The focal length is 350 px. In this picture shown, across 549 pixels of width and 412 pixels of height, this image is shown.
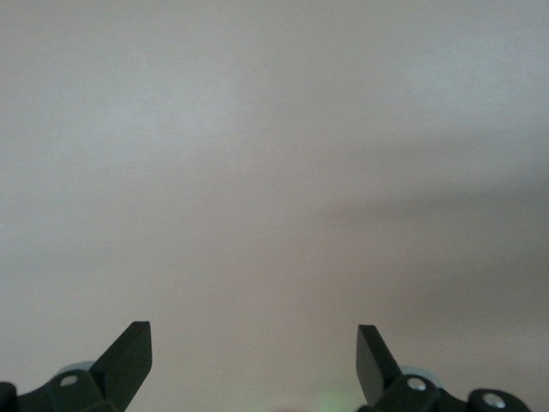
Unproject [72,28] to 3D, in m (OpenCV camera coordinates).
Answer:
(-0.314, -0.276, 0.546)

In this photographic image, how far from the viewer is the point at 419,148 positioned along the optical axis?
0.565m

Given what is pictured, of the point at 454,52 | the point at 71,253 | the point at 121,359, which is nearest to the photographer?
the point at 121,359

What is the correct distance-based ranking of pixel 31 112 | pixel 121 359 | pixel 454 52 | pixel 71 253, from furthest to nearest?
pixel 71 253
pixel 31 112
pixel 454 52
pixel 121 359

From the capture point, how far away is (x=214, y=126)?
0.570 m

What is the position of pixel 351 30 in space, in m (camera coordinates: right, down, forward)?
(0.117, -0.267, 0.533)

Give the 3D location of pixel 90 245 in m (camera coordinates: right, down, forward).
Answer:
(-0.327, 0.070, 0.620)

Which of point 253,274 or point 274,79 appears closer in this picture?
point 274,79

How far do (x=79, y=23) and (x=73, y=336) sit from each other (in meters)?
0.550

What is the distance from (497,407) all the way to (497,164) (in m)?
0.576

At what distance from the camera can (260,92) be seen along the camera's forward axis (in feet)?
1.825

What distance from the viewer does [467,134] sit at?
0.557 meters

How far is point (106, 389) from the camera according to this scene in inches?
4.48

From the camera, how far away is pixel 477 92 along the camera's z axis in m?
0.544

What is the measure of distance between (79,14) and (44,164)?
249mm

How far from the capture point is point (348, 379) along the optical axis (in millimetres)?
659

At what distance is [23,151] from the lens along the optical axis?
58.9cm

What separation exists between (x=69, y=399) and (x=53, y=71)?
24.15 inches

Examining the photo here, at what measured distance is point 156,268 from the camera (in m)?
0.625

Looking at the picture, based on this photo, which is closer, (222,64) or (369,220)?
(222,64)

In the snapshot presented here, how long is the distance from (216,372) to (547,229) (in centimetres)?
64.5

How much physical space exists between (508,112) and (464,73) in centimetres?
9.5

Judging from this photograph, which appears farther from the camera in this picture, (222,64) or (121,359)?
(222,64)
